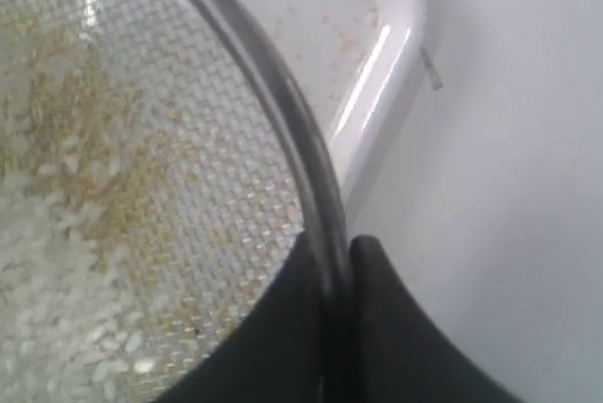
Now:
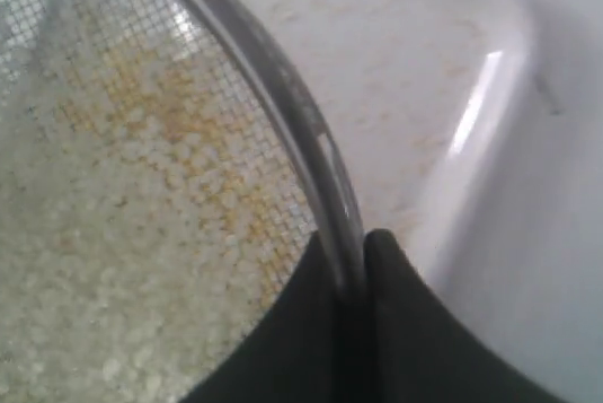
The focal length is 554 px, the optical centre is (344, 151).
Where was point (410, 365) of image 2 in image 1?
on the gripper
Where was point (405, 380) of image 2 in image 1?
on the gripper
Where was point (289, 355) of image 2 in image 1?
on the gripper
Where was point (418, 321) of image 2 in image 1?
on the gripper
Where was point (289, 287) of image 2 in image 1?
on the gripper
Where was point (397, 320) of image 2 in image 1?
on the gripper
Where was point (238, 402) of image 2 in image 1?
on the gripper
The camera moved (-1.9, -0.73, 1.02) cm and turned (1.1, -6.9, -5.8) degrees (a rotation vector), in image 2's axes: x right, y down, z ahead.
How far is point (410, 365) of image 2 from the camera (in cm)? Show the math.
Same point in image 1: it moves with the camera, so can't triangulate
Depth: about 7.6 cm
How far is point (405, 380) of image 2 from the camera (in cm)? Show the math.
Same point in image 1: it moves with the camera, so can't triangulate
Depth: about 7.3 cm
